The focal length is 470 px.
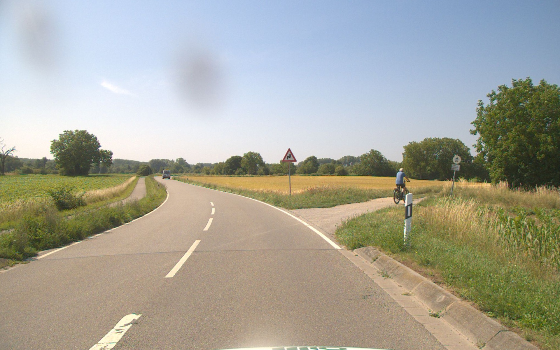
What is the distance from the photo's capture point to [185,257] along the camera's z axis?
8.82 metres

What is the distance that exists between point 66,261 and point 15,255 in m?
1.21

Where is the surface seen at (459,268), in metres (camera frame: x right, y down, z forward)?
(2.55, 1.34, 6.88)

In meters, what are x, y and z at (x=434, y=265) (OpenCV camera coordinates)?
(2.25, 1.34, 7.07)

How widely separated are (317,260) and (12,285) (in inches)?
190

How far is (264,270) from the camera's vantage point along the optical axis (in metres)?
7.54

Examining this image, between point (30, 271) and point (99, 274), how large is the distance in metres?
1.63

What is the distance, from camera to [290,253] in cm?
915

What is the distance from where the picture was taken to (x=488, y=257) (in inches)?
305

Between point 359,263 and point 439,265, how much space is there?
1547mm

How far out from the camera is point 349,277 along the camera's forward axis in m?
7.05

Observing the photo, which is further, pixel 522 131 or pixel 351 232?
pixel 522 131

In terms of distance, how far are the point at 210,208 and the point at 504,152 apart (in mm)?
31630

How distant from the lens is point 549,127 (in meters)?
42.5

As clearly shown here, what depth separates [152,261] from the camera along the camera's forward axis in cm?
862

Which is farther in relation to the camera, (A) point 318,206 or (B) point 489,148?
(B) point 489,148

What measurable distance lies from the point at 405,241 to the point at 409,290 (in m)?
2.09

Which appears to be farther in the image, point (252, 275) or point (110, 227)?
point (110, 227)

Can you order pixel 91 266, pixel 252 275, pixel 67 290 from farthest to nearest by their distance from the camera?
pixel 91 266
pixel 252 275
pixel 67 290

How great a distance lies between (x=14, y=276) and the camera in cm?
776

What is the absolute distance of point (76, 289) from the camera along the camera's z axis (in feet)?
21.6

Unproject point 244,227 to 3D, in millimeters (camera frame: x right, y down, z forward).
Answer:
(-1166, 1544, 13786)

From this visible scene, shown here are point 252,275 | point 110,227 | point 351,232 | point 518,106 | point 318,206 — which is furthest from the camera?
point 518,106
